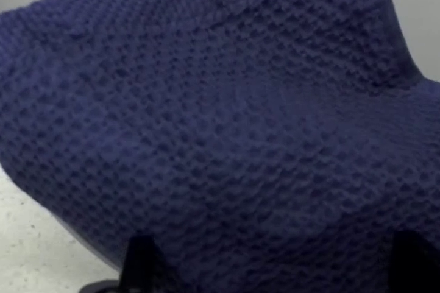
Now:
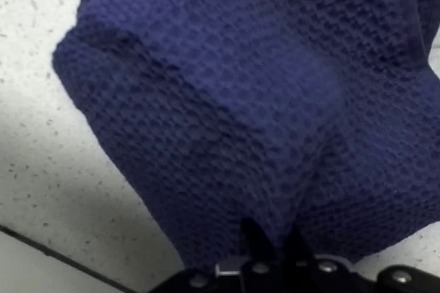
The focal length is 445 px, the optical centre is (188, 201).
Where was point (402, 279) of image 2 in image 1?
on the gripper
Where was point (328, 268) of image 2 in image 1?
on the gripper
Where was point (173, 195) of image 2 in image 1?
moved
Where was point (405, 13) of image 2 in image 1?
moved
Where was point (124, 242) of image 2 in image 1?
out of view
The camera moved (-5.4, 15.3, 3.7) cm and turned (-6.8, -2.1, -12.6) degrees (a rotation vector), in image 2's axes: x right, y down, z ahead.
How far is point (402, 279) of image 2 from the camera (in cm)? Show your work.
Match in image 1: it moves with the camera, so can't triangulate
Depth by eye: about 11.7 cm
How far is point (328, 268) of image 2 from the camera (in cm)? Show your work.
Match in image 1: it moves with the camera, so can't triangulate
Depth by eye: about 12.3 cm
